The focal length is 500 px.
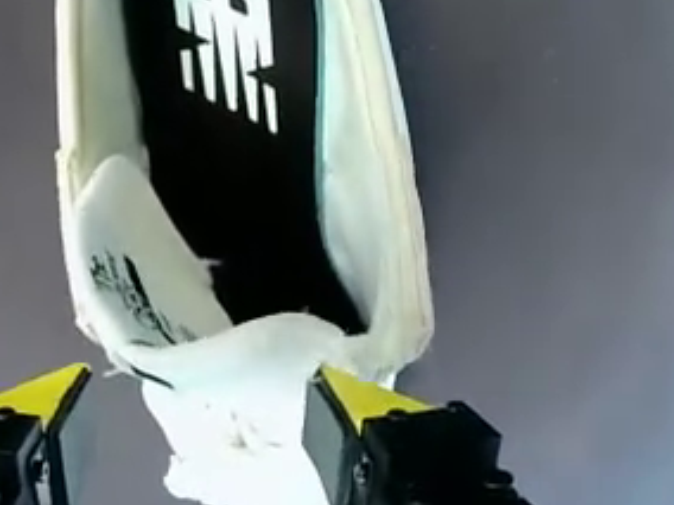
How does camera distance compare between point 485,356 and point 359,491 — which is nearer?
point 359,491

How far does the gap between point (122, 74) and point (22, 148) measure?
0.302ft

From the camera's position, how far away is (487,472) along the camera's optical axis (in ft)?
0.25

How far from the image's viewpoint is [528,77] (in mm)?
195

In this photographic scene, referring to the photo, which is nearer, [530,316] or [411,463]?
[411,463]

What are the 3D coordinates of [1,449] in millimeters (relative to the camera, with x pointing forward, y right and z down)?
(61, -49, 33)

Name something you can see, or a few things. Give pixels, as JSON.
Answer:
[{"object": "tongue", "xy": [229, 437]}]

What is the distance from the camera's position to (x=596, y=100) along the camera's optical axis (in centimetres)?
20.3

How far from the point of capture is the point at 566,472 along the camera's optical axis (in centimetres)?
32.1

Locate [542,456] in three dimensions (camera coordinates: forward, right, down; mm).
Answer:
(305, 148, 140)

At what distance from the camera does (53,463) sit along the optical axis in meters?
0.07

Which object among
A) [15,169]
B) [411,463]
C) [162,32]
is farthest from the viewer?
[15,169]

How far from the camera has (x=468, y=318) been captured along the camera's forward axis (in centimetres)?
24.3

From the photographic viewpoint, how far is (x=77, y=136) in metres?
0.10

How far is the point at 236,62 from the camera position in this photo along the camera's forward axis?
0.14m

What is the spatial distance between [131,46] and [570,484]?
0.40 meters

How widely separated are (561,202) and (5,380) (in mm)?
308

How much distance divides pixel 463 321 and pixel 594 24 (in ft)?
0.50
